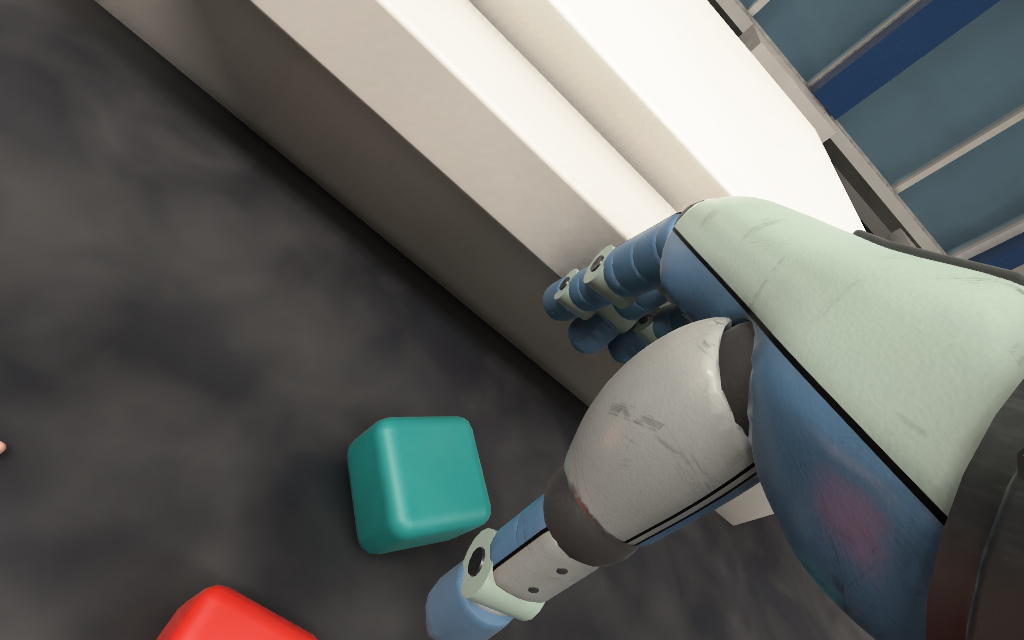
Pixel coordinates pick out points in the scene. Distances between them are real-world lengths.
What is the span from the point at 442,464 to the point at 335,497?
3.9 cm

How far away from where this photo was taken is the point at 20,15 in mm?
197

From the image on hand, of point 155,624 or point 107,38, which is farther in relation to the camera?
point 107,38

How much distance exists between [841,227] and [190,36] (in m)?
0.36

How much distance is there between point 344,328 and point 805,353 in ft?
0.62

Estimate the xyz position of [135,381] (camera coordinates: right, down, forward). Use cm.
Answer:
(-11.3, 1.9, 16.1)

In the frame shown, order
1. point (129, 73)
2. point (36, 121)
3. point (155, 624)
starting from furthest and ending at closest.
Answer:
point (129, 73) → point (36, 121) → point (155, 624)

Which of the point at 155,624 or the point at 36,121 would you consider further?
the point at 36,121

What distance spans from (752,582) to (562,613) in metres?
0.16

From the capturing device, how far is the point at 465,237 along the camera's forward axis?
248mm

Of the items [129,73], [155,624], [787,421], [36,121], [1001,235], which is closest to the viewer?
[787,421]

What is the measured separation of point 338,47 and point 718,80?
0.803 feet

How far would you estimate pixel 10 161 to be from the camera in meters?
0.17

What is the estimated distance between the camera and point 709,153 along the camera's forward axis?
0.21 m

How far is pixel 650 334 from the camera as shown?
6.91 inches

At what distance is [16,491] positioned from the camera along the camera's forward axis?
13.3 centimetres

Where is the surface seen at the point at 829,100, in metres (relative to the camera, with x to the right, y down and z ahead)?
(1.681, -1.162, 2.839)

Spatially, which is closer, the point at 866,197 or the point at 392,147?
the point at 392,147

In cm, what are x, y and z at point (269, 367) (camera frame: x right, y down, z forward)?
(-8.6, 1.7, 19.0)

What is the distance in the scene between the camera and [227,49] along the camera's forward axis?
22.0 centimetres

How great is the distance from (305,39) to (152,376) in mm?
112

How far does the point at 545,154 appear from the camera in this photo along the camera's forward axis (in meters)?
0.16

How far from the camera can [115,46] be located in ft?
0.71
